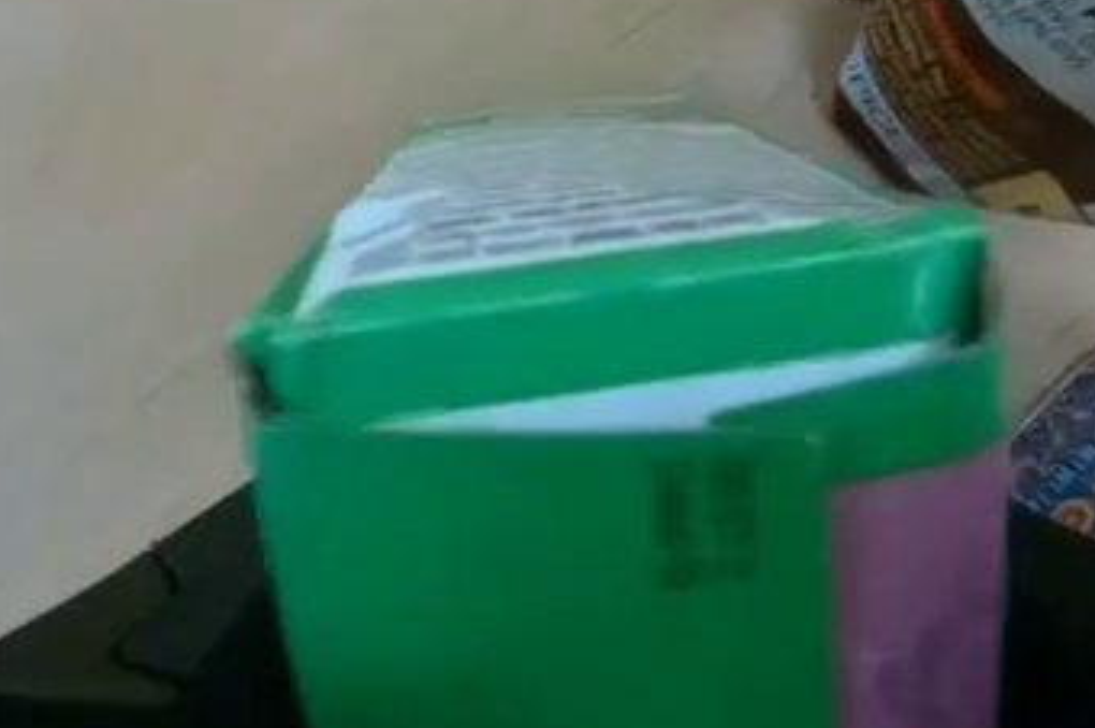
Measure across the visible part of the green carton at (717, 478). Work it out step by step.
Real size ~ 4.3 cm
Edges: (259, 478), (1006, 478)
Size in pixels = 1006 - 259 = 747 px
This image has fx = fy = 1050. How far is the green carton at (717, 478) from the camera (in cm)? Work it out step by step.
Distance = focal length * real size / size in pixels = 1050 * 4.3 / 747 = 6.0 cm
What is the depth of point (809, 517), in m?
0.06
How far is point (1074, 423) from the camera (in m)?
0.17
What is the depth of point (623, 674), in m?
0.06
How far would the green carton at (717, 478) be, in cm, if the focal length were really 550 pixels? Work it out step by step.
Distance = focal length * real size / size in pixels = 550 * 4.3 / 747 = 3.2 cm
